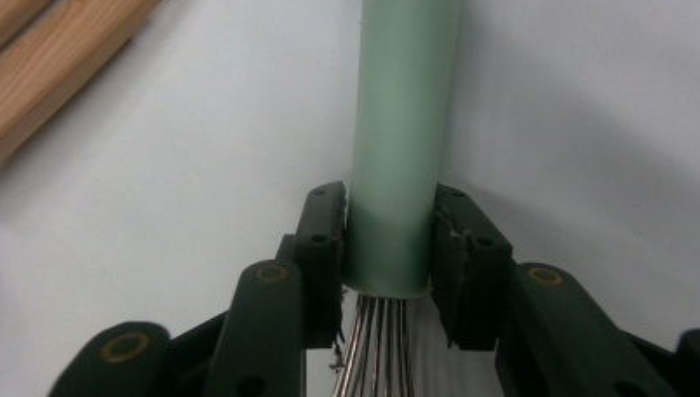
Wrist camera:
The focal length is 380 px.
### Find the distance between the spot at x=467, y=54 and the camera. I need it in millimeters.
I'd estimate 108 mm.

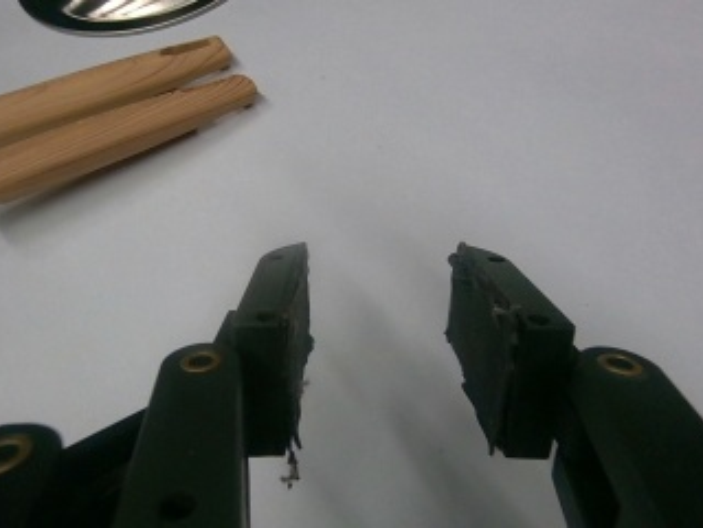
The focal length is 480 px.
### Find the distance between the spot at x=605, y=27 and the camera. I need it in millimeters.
I'd estimate 225 mm.

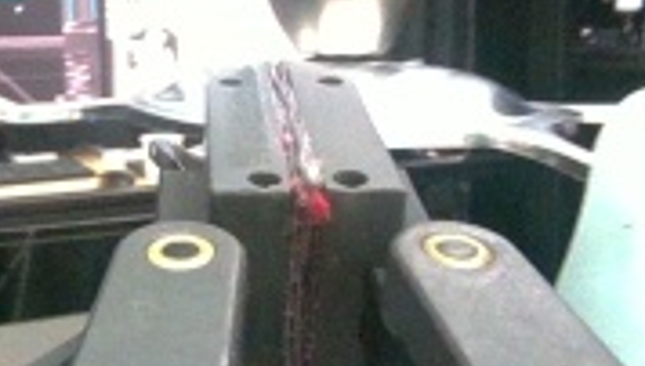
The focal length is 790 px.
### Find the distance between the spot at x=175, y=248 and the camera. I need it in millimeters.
I'd estimate 75 mm.

